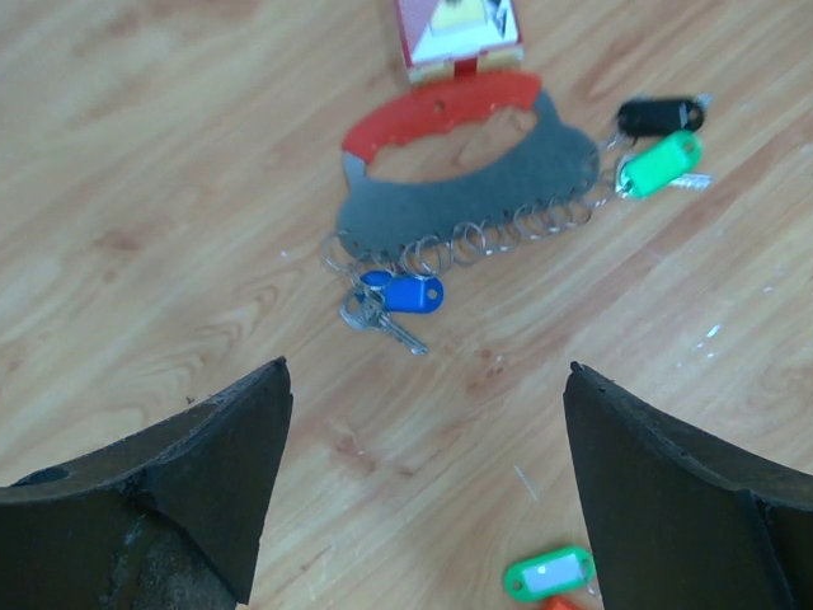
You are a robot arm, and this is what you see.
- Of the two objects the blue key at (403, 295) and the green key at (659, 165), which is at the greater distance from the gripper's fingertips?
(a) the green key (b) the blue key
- (a) the green key
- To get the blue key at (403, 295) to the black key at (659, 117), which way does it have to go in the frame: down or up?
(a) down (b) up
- (b) up
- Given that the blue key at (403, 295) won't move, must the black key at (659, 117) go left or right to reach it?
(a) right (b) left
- (b) left
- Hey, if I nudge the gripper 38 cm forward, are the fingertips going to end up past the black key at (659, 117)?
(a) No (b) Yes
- (b) Yes
